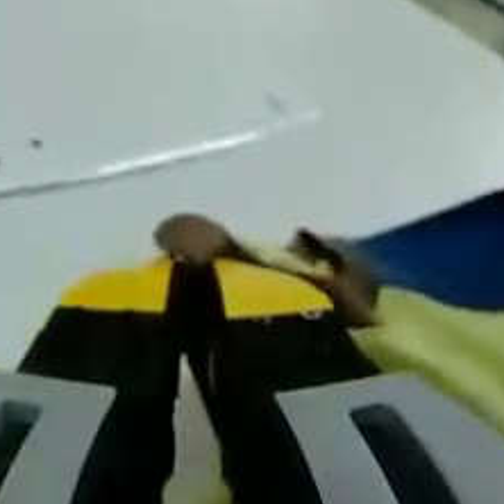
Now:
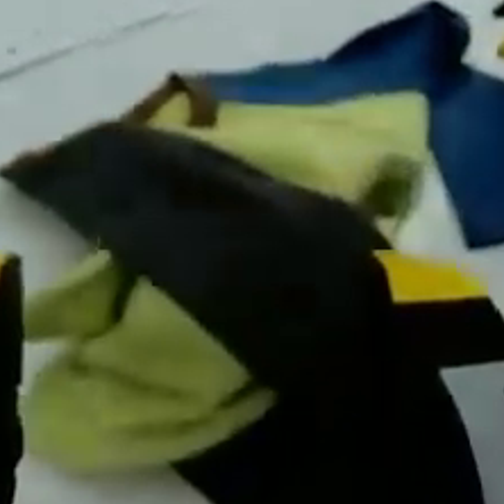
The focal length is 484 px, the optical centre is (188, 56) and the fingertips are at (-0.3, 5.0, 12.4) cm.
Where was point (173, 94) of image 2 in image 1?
[312, 259]
